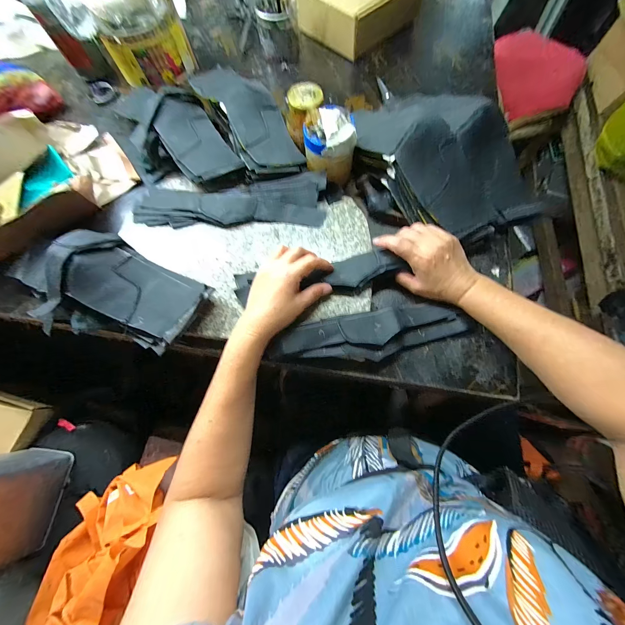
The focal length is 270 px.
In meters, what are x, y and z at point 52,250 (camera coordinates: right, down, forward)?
(-0.327, -0.077, 0.333)

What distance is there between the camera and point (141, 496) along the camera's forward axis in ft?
1.29

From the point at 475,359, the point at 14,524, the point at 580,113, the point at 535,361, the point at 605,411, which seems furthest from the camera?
the point at 580,113

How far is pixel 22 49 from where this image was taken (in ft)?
2.00

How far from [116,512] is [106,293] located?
0.32 m

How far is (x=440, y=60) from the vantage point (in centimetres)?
56.5

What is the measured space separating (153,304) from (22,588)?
0.62m

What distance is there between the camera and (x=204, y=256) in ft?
1.33

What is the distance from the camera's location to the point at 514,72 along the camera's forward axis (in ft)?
3.00

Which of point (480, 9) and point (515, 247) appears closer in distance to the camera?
point (480, 9)

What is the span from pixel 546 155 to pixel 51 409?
1.72 m

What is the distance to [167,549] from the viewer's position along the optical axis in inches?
9.39

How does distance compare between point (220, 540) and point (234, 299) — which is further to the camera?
point (234, 299)

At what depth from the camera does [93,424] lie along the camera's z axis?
54.4cm

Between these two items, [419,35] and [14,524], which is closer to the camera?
[14,524]

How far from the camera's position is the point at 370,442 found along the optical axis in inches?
16.30

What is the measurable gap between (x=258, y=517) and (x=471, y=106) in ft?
2.35

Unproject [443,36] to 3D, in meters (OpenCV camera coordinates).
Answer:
(0.291, -0.613, 0.588)

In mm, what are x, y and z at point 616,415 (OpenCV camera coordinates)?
(271, 91, 236)

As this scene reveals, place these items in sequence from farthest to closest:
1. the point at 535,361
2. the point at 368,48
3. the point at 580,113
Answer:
the point at 580,113 > the point at 368,48 > the point at 535,361

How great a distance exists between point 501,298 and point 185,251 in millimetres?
443

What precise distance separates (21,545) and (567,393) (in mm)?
813

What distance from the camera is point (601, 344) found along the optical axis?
256 millimetres
